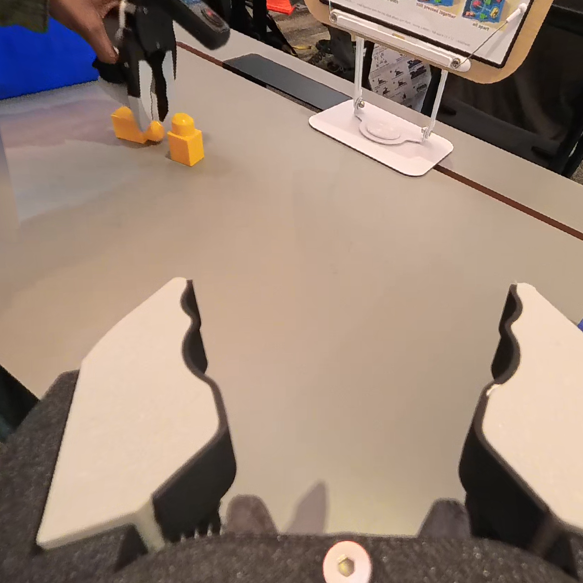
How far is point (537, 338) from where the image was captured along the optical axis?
0.087 meters

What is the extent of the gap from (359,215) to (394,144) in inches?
8.31

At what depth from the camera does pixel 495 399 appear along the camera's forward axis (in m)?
0.072

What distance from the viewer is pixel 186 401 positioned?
8.0 cm

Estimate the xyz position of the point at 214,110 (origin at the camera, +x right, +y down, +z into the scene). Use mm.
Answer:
(-118, -296, 673)

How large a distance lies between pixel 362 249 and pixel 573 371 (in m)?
0.400

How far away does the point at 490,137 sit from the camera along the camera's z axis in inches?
45.61

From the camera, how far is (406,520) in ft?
0.892

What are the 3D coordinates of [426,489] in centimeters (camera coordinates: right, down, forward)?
(10.7, 15.7, 28.6)

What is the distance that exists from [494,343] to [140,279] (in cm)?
37.3

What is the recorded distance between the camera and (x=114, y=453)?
72 millimetres

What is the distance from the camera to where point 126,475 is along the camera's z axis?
0.222 ft

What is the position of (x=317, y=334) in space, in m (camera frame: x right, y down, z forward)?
(0.029, 0.044, 0.381)

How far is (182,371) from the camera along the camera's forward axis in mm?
88

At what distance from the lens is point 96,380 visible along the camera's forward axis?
8.8 cm
